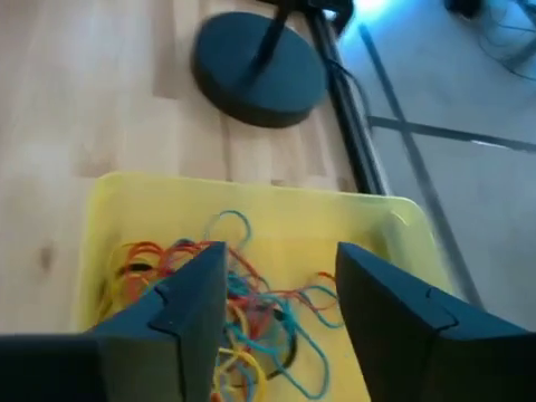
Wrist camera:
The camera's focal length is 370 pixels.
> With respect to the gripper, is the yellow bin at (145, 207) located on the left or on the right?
left
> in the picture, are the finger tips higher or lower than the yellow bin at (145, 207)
lower
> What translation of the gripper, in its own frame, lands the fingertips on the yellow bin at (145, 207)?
8.5 cm left / 3.8 cm down / 13.8 cm forward
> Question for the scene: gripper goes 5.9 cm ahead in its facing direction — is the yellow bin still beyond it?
yes
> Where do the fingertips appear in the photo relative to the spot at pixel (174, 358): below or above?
above
